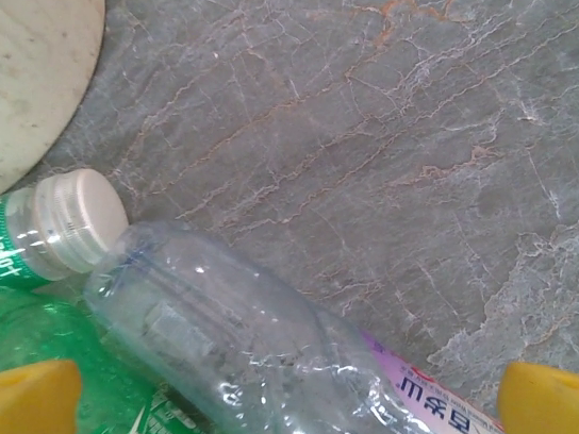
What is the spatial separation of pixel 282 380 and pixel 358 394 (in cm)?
2.3

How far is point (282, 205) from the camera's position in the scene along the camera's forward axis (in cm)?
18.8

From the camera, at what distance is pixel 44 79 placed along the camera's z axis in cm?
18.2

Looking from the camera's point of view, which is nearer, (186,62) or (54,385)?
(54,385)

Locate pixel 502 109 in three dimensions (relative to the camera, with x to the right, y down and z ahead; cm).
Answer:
(9.5, -4.8, 18.5)

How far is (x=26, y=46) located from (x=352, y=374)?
177 millimetres

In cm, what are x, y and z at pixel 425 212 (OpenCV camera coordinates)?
(5.9, -0.2, 18.1)

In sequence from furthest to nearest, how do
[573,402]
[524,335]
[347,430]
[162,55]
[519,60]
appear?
[162,55]
[519,60]
[524,335]
[347,430]
[573,402]

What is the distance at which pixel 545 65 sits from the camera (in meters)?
0.19

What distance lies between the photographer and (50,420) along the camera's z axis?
0.265 ft

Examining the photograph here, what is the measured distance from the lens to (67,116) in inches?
8.04

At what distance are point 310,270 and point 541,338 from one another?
0.320 ft

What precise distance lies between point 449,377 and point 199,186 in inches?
5.36

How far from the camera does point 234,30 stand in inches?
8.20

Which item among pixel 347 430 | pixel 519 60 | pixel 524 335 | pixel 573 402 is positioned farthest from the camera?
pixel 519 60

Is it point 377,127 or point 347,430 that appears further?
point 377,127

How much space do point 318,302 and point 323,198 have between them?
46 mm

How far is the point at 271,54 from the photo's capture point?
20.3 centimetres

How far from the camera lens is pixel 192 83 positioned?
20.5 centimetres

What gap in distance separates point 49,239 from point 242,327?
81 millimetres

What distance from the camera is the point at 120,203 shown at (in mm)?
184

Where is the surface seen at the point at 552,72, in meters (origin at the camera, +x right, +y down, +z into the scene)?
(0.118, -0.065, 0.186)

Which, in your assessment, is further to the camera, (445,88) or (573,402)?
(445,88)
